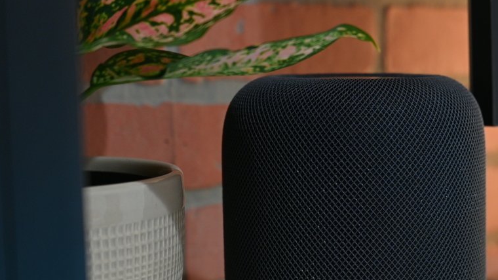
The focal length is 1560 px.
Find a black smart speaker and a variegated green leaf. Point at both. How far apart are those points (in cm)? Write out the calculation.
Black smart speaker: pixel (354, 231), depth ≈ 82.3 cm
Variegated green leaf: pixel (216, 60), depth ≈ 81.2 cm
Difference in the image plane ≈ 11.4 cm
Depth difference = 82.3 − 81.2 = 1.1 cm
Distance = √(difference in the image plane² + depth difference²) = √(11.4² + 1.1²) = 11.5 cm
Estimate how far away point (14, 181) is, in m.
0.654
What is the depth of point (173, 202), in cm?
81.1
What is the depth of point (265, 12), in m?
1.091
